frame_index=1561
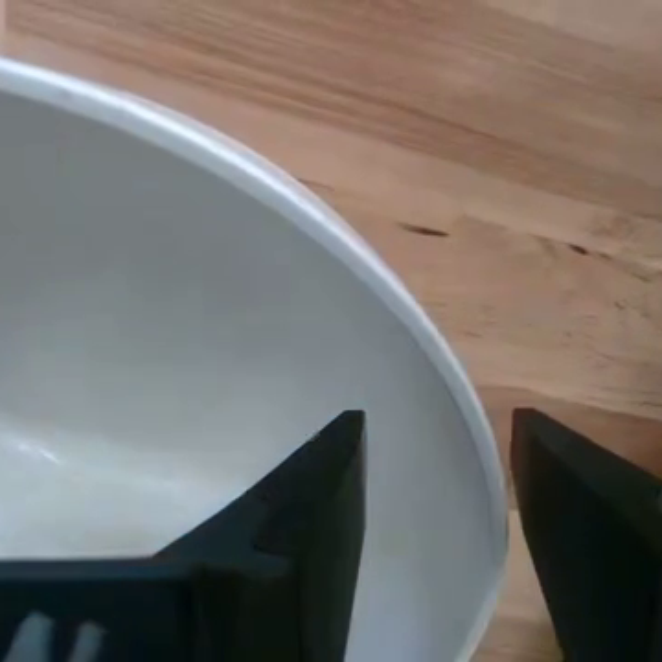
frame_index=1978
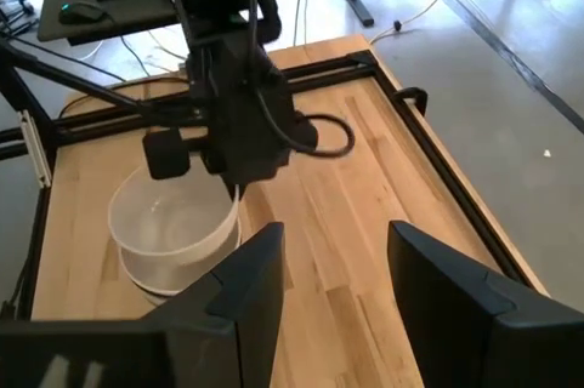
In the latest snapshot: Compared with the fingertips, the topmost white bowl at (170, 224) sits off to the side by 18cm left.
